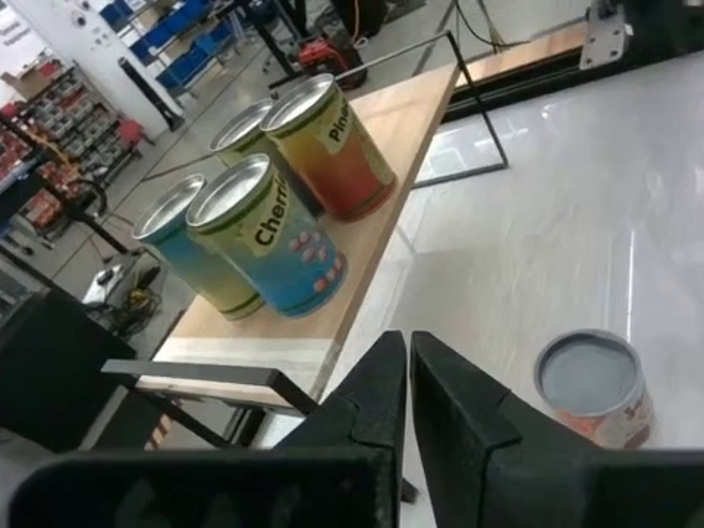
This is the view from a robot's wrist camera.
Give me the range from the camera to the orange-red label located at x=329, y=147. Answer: about 34.5 cm
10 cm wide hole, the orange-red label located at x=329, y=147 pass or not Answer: yes
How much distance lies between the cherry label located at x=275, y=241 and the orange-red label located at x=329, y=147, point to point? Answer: about 9.0 cm
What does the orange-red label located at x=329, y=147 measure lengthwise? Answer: about 8.4 cm
